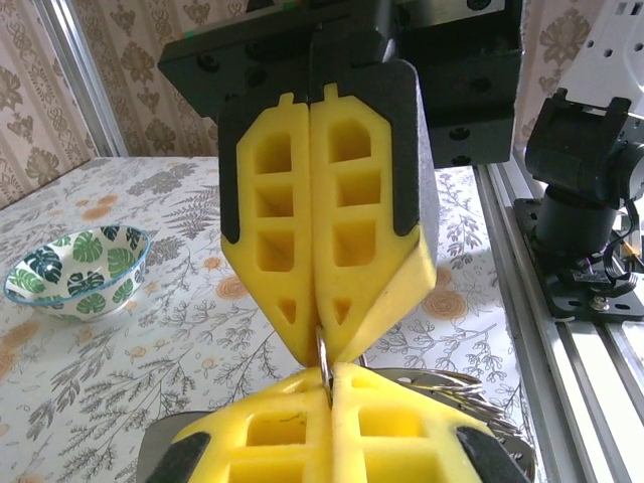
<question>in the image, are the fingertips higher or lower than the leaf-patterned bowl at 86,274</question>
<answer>lower</answer>
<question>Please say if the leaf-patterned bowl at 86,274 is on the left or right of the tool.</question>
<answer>left</answer>
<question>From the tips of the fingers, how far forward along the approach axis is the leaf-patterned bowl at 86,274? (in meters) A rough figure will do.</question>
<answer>0.28m</answer>
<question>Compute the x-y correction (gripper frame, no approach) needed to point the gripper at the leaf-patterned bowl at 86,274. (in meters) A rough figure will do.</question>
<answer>left by 0.25m; down by 0.14m</answer>
